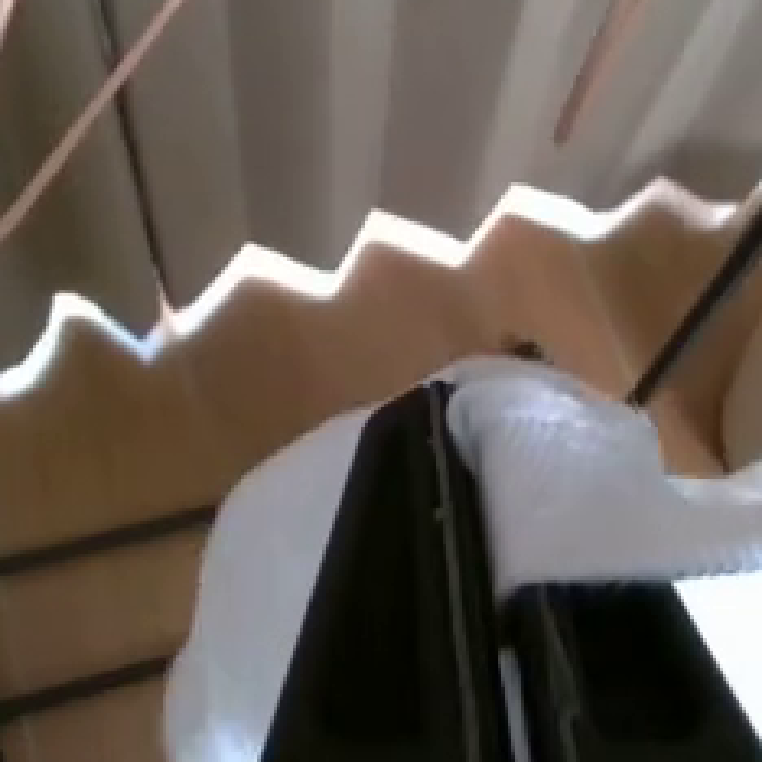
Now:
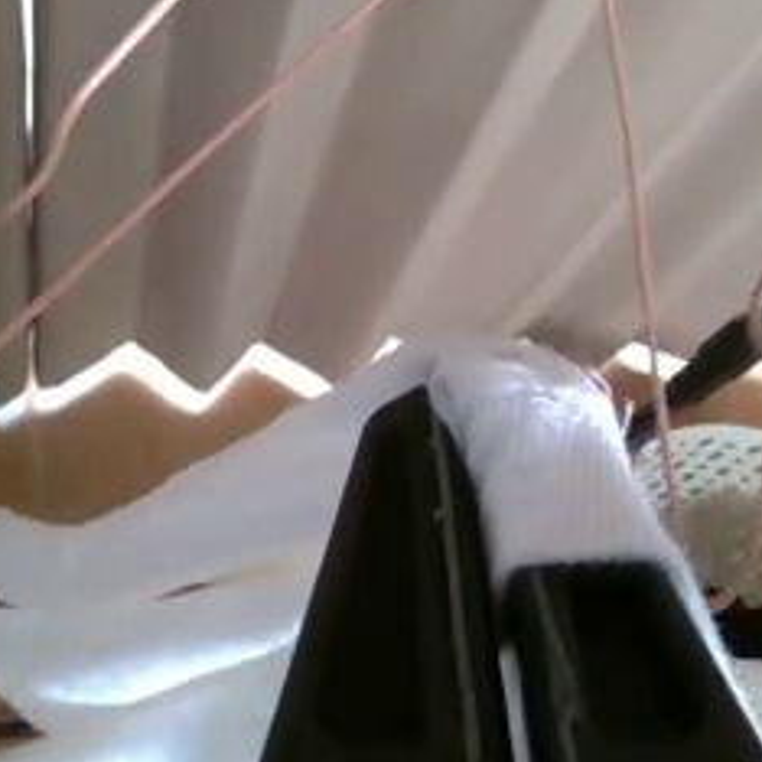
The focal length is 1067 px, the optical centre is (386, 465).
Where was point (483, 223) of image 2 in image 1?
[584, 30]
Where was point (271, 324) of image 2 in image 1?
[381, 192]
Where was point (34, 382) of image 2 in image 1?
[167, 307]
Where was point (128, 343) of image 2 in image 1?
[247, 245]
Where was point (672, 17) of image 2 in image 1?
out of view
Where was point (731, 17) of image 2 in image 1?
out of view
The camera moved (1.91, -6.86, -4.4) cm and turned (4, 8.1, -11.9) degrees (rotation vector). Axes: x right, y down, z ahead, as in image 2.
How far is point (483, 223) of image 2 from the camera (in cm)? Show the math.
Same point in image 1: (584, 30)
Lens distortion: small
Without the rotation = (584, 30) rotated by (-4, -8.1, 11.9) degrees = (503, 154)
Disparity in y = 154 − 223 = -69 px
Pixels from centre = 154 − 465 = -311 px
Depth = (focal length × move down − pixels from centre × move ahead) ÷ disparity = (1067 × (-6.86) − (-311) × (-4.4)) ÷ (-69) = (-7319.62 − 1368.4) ÷ (-69) = -8688.02 ÷ (-69) = 125.9 cm
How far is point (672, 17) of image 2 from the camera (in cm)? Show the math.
Same point in image 1: out of view, so can't triangulate
Estimated depth ≈ 97.0 cm
